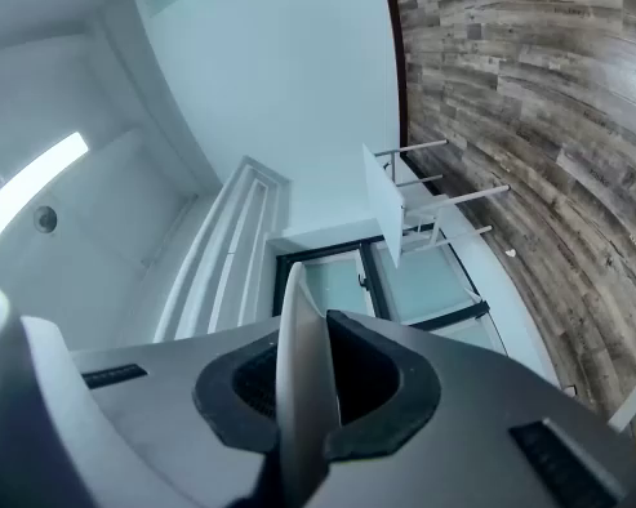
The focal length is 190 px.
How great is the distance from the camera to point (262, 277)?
63.80 inches

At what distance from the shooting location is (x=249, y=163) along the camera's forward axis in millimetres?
2144

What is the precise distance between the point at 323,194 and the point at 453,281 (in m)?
1.540

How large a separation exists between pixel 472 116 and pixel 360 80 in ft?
3.867

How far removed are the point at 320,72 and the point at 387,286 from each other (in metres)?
2.097

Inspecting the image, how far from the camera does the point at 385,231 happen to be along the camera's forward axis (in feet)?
4.568

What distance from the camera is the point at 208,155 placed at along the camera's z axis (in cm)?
201.4

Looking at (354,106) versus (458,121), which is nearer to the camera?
(458,121)

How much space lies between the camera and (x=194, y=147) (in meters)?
1.973

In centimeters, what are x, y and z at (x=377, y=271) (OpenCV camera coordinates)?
(53.0, 16.4, 172.2)

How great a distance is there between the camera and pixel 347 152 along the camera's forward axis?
2099 mm

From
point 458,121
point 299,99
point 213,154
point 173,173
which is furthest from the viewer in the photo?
point 173,173

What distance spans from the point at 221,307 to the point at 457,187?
209.3 centimetres

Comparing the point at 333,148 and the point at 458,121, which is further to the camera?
the point at 333,148

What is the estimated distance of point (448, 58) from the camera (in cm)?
77.7

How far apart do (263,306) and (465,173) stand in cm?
190.8

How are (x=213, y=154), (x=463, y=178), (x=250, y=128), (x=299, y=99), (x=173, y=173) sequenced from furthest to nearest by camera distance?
(x=173, y=173) > (x=213, y=154) > (x=250, y=128) > (x=299, y=99) > (x=463, y=178)

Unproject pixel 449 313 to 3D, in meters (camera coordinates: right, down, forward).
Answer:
(0.958, 0.473, 1.279)

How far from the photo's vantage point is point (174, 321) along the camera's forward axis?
37.46 inches

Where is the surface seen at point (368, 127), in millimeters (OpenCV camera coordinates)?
(570, -1409, 1847)

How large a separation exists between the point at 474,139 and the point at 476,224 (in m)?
0.643

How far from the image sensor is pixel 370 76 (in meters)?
1.405
